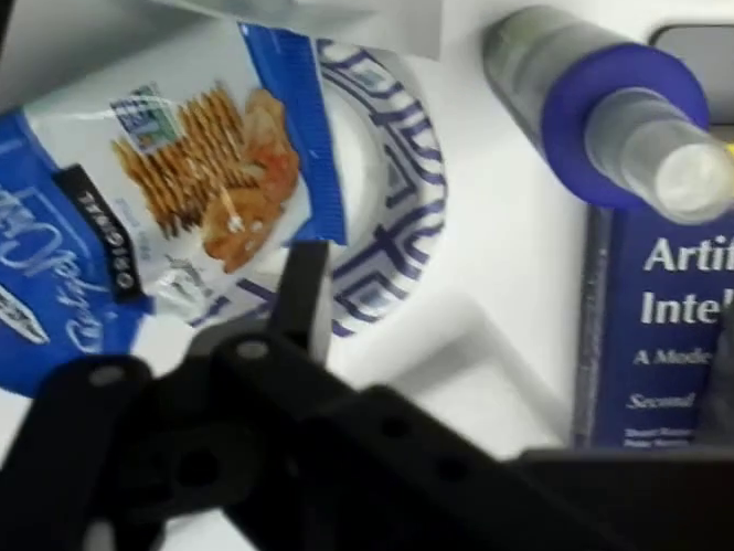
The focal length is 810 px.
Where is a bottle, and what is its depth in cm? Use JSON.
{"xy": [604, 98], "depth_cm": 23.5}
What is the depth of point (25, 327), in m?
0.316
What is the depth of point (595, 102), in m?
0.237
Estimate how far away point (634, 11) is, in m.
0.365
